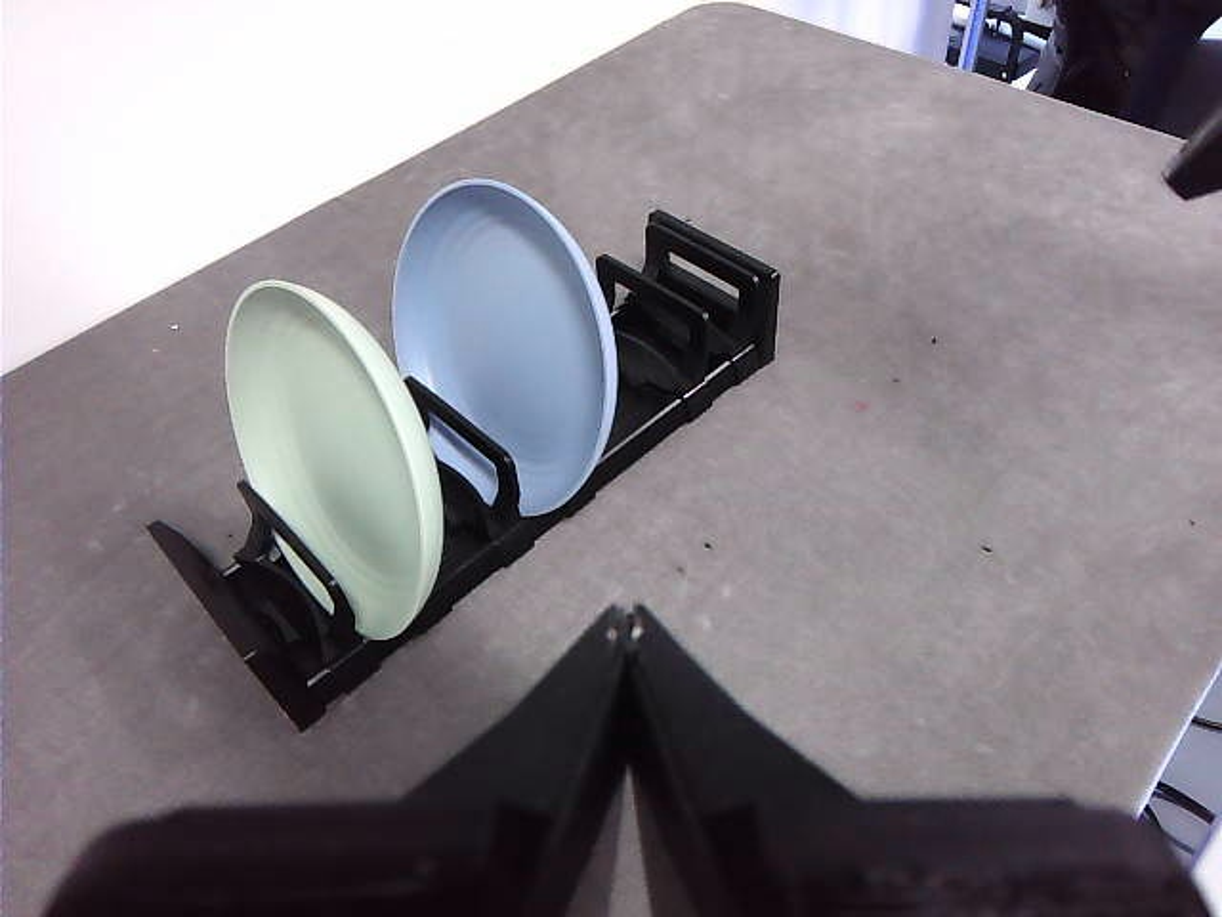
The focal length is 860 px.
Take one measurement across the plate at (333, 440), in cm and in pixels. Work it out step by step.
Actual span ≈ 18.6 cm
Opposite edges: (252, 285), (416, 611)
Span in pixels = √((416 − 252)² + (611 − 285)²) = 365 px
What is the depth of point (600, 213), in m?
0.769
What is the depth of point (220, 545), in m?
0.559
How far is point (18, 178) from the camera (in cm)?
62.3
